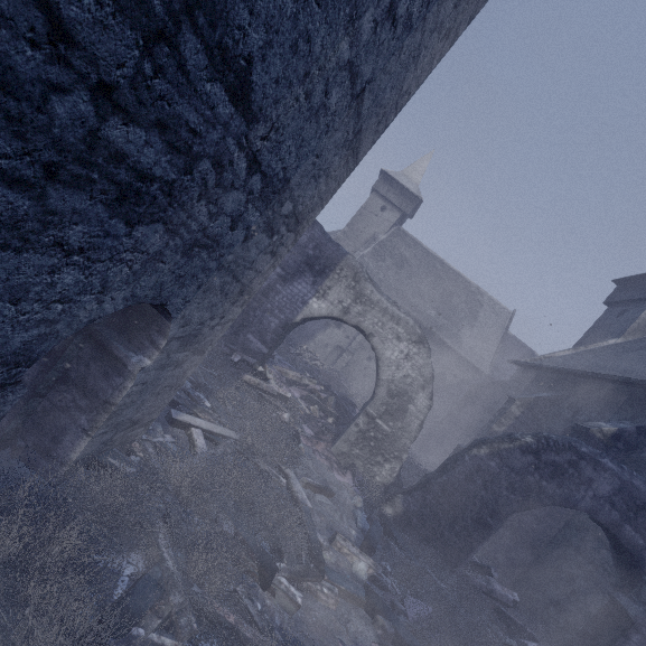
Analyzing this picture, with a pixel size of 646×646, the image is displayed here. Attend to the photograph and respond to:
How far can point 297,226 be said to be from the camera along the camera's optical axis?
146 inches

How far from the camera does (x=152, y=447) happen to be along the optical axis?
4095mm

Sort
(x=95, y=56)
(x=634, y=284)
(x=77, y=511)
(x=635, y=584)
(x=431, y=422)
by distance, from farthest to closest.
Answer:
(x=431, y=422) > (x=634, y=284) > (x=635, y=584) > (x=77, y=511) > (x=95, y=56)

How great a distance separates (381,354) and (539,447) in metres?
3.81

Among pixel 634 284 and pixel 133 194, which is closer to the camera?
pixel 133 194

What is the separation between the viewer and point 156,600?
258 cm

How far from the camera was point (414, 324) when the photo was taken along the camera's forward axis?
360 inches

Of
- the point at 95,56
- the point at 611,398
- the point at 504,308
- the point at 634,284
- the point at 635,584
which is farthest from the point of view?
the point at 504,308

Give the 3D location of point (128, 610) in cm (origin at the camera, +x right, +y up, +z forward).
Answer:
(-134, -198, 237)

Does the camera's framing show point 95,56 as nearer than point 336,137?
Yes

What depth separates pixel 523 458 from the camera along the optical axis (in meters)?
7.35

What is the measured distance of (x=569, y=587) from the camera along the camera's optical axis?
8.53 meters

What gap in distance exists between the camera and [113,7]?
3.44 feet

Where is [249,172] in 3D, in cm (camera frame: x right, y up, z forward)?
(-46, 93, 225)

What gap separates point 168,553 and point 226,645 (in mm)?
855

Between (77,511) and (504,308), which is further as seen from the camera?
(504,308)

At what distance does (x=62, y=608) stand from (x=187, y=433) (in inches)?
122

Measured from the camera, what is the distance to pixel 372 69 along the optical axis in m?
2.74

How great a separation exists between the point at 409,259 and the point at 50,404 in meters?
29.5

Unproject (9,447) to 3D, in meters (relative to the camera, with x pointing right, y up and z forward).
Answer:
(-2.71, -1.08, 3.00)

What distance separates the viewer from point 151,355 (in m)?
2.95

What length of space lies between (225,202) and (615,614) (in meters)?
8.95

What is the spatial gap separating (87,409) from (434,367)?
26433 mm
